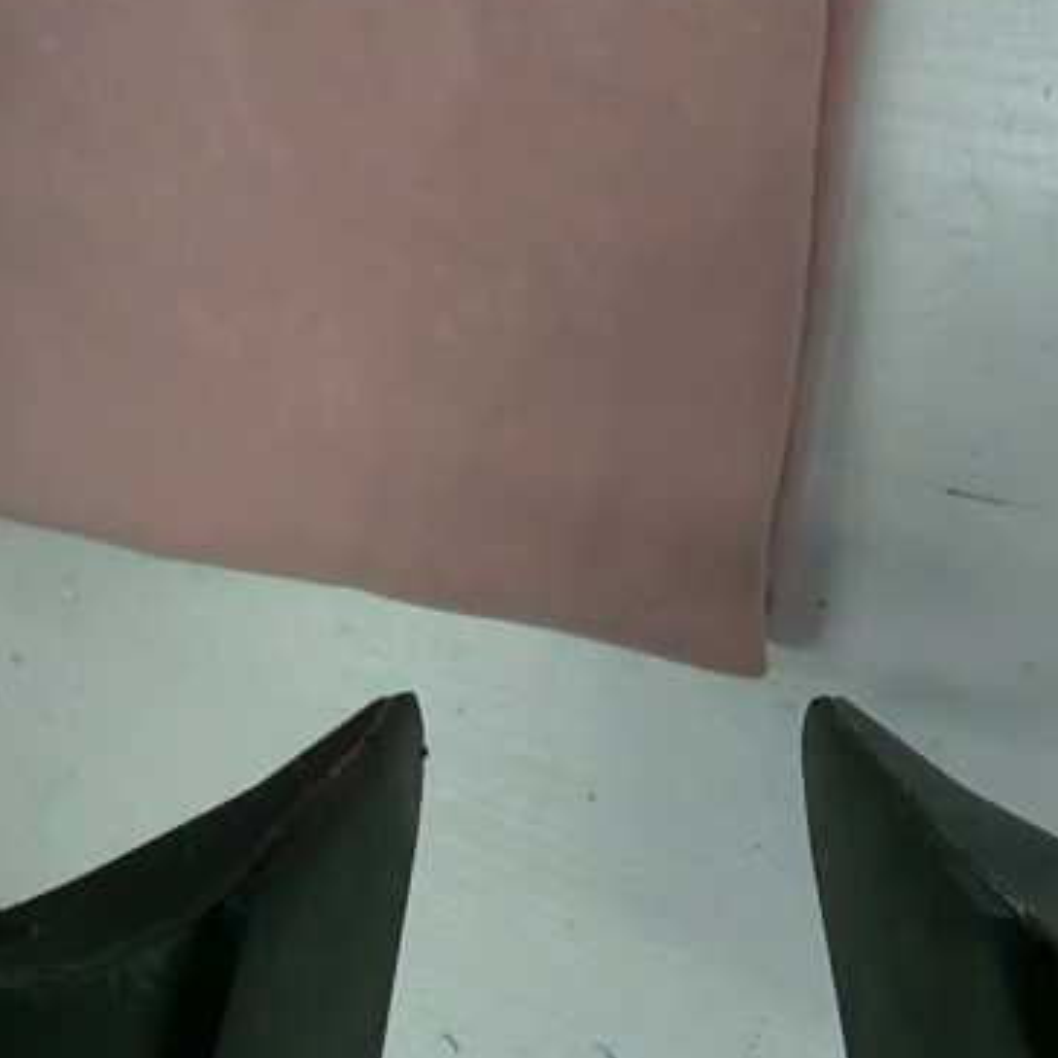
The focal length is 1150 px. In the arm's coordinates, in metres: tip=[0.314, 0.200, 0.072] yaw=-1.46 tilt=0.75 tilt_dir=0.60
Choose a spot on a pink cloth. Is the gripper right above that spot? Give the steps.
Pink cloth: at (336, 225)
Spot straight below the gripper: (748, 619)
Offset right in the picture ≈ -0.079 m
Offset up in the picture ≈ 0.068 m
Picture right, in the arm's axes = (cos(yaw), sin(yaw)) = (cos(-1.46), sin(-1.46)) = (0.111, -0.994)
Picture up, in the arm's axes = (-sin(yaw), cos(yaw)) = (0.994, 0.111)
Move = offset right × picture right + offset up × picture up = -0.079 × (0.111, -0.994) + 0.068 × (0.994, 0.111) = (0.059, 0.086) m
New position = tip + move = (0.314, 0.200) + (0.059, 0.086) = (0.373, 0.286) m
Length of the move = √(0.059² + 0.086²) = 0.104 m
Lined up (within 0.02 m)? 0.104 ≥ 0.02, so no
